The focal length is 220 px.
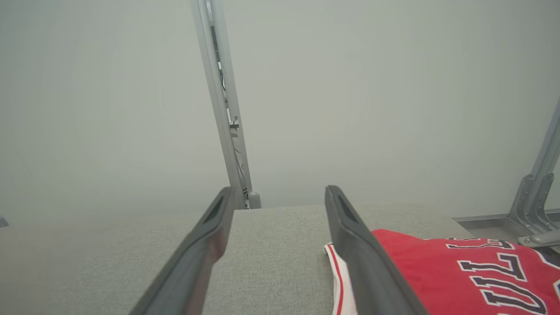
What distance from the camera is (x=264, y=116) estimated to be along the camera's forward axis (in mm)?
680

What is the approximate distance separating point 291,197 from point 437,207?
1.649ft

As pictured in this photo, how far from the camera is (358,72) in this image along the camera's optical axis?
628 mm

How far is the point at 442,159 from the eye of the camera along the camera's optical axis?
2.268 ft

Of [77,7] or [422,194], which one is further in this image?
[422,194]

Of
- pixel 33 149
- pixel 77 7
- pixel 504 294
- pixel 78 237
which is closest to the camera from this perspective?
pixel 504 294

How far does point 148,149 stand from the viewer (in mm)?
695

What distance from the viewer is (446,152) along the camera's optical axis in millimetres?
684

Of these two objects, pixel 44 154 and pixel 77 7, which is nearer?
pixel 77 7

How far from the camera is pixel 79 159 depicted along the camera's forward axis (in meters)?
0.702

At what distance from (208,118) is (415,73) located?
60.1cm

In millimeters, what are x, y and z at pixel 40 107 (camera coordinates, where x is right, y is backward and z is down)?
(-721, -637, -153)

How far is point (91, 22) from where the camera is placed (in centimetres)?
57.0

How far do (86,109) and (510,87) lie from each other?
1.223m

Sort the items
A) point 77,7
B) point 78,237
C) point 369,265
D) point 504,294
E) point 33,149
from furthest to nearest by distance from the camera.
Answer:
point 33,149
point 77,7
point 78,237
point 504,294
point 369,265

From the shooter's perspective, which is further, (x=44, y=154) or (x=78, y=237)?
(x=44, y=154)

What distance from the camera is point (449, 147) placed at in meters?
0.679

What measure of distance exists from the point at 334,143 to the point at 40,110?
901 millimetres

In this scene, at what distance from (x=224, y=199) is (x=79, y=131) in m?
0.835

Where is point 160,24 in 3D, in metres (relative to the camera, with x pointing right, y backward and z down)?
(-0.310, -0.583, -0.343)

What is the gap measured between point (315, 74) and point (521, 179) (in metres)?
0.757

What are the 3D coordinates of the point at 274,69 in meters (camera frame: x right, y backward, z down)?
(-0.016, -0.637, -0.245)

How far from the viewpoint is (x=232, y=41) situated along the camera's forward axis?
24.40 inches
